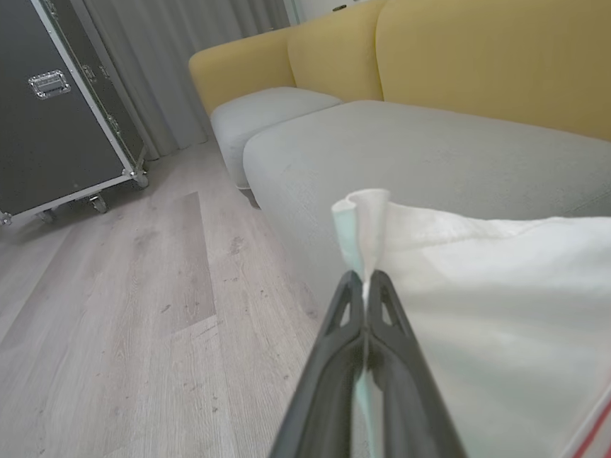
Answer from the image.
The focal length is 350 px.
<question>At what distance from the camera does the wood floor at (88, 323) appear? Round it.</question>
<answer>~1.20 m</answer>
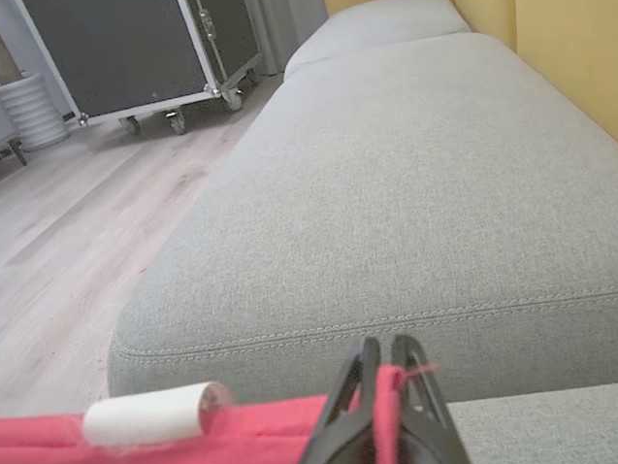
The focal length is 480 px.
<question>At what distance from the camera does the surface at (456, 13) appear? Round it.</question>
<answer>~1.59 m</answer>
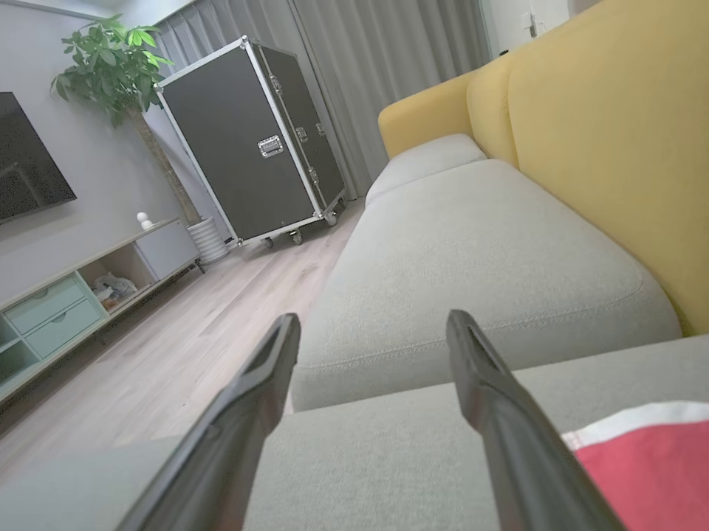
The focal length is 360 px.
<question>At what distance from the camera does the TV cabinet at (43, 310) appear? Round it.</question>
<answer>~1.86 m</answer>
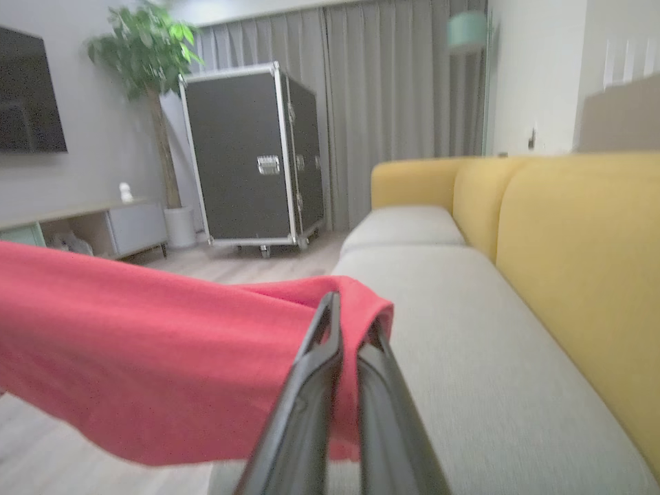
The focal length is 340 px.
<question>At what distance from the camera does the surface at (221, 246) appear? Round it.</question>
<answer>~3.15 m</answer>
